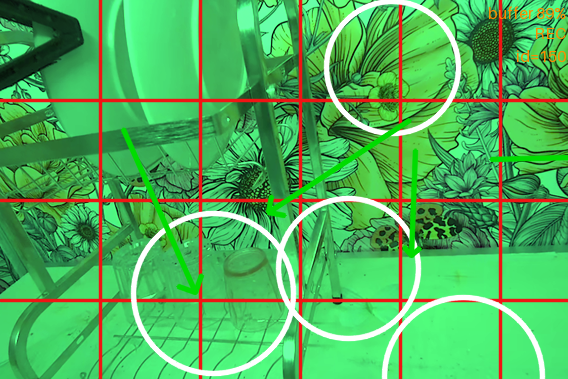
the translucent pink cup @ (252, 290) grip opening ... 6.5cm.
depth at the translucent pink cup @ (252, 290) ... 42.3cm.
